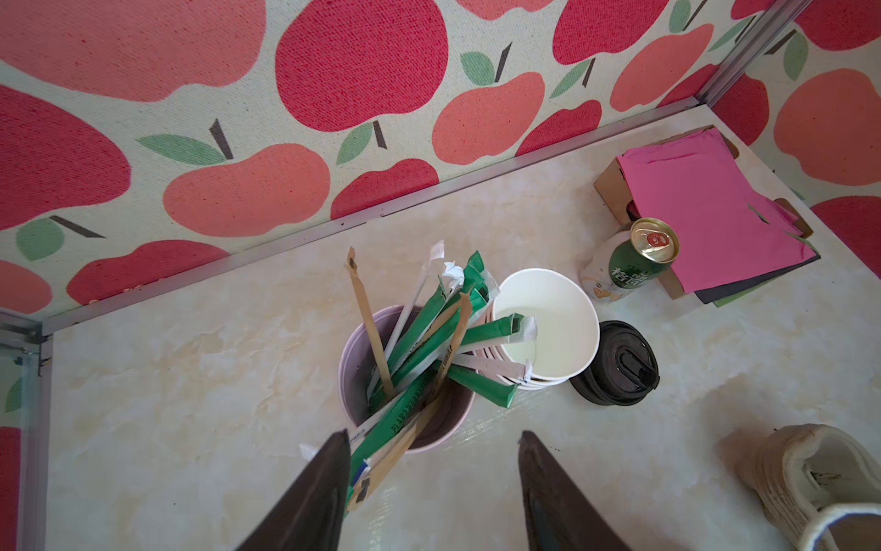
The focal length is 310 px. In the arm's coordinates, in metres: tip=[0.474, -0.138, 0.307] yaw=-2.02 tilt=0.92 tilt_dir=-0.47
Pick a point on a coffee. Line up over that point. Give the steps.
Coffee: at (615, 363)
Spot straight below the gripper: (425, 437)
Offset right in the picture ≈ 0.213 m
Offset up in the picture ≈ 0.064 m
Picture right, in the arm's axes = (cos(yaw), sin(yaw)) = (cos(-2.02), sin(-2.02)) = (-0.434, -0.901)
Picture up, in the arm's axes = (-sin(yaw), cos(yaw)) = (0.901, -0.434)
Move = offset right * picture right + offset up * picture up = 0.213 * (-0.434, -0.901) + 0.064 * (0.901, -0.434) = (-0.035, -0.220) m
New position = tip + move = (0.474, -0.138) + (-0.035, -0.220) = (0.439, -0.358) m
Length of the move = sqrt((-0.035)^2 + (-0.220)^2) = 0.223 m
Lined up to begin with (within 0.02 m)? 0.223 >= 0.02, so no
